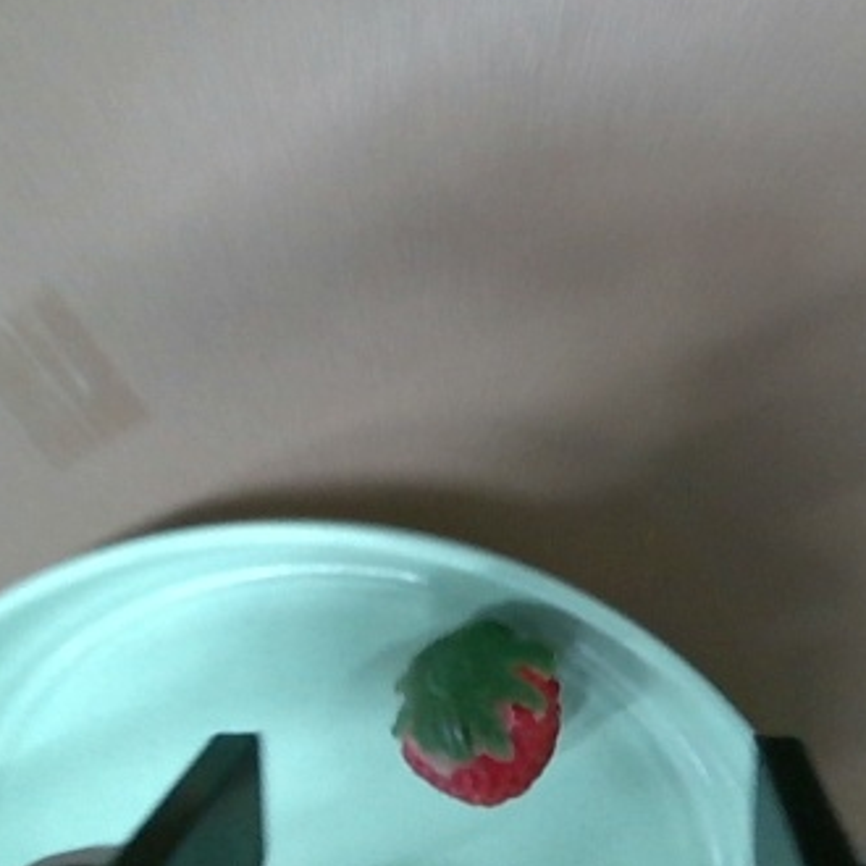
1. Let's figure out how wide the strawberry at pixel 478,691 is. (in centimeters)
roughly 3 cm
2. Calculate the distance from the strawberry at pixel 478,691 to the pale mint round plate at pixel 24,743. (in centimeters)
roughly 10 cm
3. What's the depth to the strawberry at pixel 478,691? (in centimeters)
roughly 18 cm
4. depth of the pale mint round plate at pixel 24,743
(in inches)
roughly 8 in
